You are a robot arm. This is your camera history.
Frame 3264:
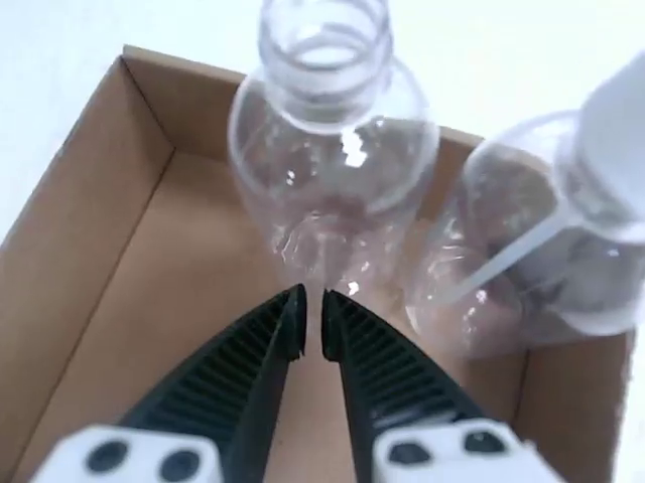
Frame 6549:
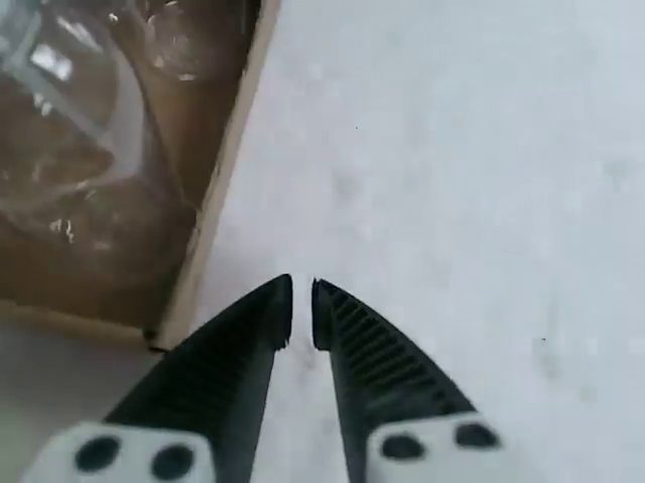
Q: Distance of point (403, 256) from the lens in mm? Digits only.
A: 173
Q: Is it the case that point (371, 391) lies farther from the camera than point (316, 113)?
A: no
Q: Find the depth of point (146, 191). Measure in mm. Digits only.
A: 167
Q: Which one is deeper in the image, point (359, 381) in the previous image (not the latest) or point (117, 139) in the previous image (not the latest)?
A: point (117, 139) in the previous image (not the latest)
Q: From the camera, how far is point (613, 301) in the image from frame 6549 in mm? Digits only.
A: 180
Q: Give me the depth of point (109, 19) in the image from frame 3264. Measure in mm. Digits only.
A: 212
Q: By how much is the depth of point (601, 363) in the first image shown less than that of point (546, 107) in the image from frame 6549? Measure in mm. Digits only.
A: 83
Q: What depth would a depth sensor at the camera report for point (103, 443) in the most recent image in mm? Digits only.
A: 75
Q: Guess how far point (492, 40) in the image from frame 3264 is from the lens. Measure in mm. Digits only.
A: 207
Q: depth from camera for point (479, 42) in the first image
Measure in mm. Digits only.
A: 206
